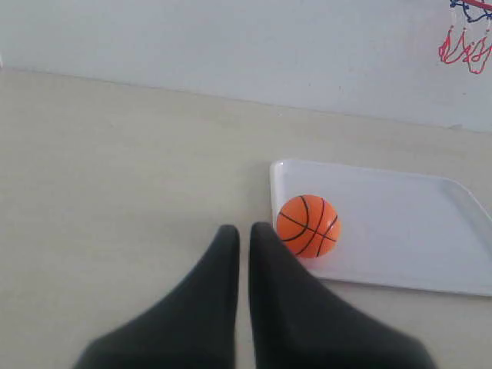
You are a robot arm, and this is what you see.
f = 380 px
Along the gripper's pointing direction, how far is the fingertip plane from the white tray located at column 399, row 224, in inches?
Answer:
Around 11 in to go.
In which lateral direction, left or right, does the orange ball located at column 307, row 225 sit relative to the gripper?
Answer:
From what I can see, right.
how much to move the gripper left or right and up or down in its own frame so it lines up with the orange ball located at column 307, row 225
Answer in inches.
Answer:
You'd move 2 in to the right and 4 in down.
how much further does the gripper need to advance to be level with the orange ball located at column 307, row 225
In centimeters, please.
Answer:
20 cm from the fingertips.
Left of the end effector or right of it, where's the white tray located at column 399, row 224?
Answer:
Easy: right.
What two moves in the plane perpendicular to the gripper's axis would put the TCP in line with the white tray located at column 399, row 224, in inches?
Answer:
Aligning the claw with the white tray located at column 399, row 224 in the gripper frame takes 7 in to the right and 6 in down.
